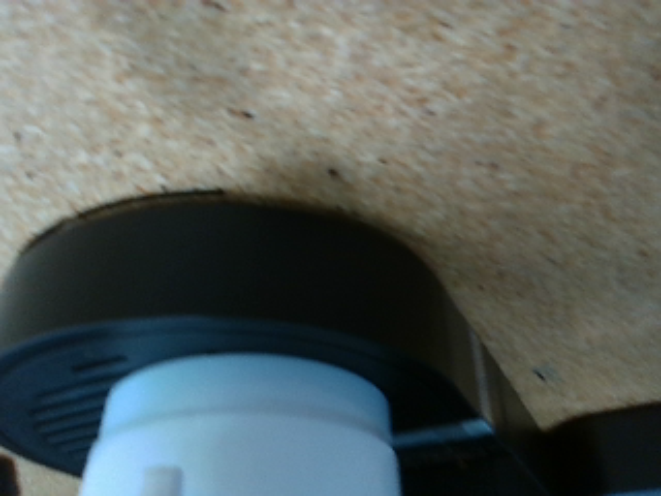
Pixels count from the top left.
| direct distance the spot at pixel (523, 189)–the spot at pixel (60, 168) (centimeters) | 9.2 |
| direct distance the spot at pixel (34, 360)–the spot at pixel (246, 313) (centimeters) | 4.5 |
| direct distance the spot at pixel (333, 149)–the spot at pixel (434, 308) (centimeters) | 4.6 |
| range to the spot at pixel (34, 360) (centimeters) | 12.3 |
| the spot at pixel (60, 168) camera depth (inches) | 4.8 |
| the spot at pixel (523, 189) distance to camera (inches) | 5.1 |
